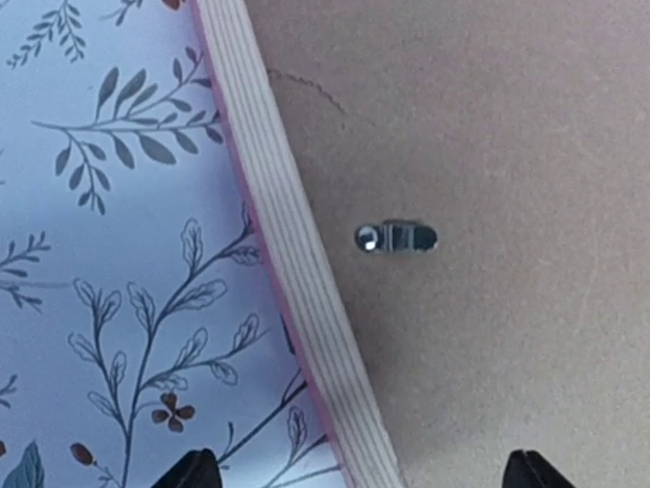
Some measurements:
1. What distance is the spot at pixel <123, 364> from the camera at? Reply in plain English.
From the viewpoint of this photo, the spot at pixel <123, 364> is 131 millimetres away.
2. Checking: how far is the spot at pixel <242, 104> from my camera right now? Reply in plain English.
The z-distance from the camera to the spot at pixel <242, 104> is 143 millimetres.
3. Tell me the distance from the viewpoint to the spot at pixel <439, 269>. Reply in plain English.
Seen from the camera, the spot at pixel <439, 269> lies at a depth of 148 millimetres.
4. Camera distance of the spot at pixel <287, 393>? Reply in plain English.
The image puts the spot at pixel <287, 393> at a depth of 141 millimetres.
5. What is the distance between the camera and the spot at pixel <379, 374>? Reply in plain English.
In camera coordinates, the spot at pixel <379, 374> has a depth of 140 millimetres.
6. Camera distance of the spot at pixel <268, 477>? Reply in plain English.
The spot at pixel <268, 477> appears at a camera distance of 136 millimetres.
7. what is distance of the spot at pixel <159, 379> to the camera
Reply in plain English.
The camera's distance to the spot at pixel <159, 379> comes out to 133 millimetres.
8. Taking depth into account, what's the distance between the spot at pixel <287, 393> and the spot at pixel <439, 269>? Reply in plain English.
distance from the spot at pixel <287, 393> to the spot at pixel <439, 269> is roughly 61 millimetres
